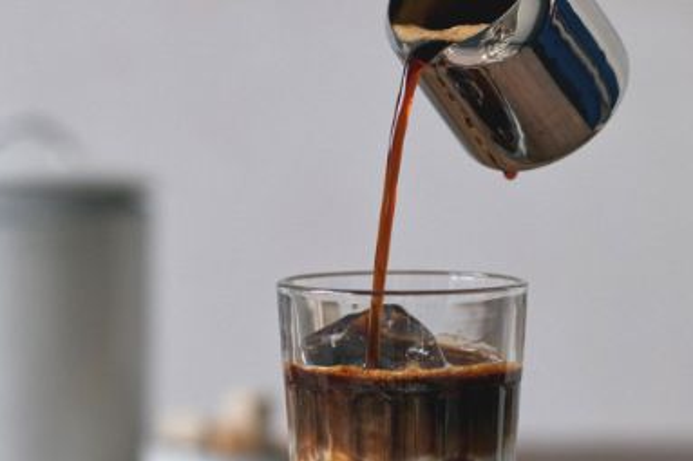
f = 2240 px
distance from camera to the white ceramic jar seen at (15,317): 109.8 cm.
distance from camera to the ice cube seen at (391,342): 71.3 cm.
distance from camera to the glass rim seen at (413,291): 70.7 cm.
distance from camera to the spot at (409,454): 71.8 cm.
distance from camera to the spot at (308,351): 72.8 cm.
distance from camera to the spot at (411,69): 72.3 cm.
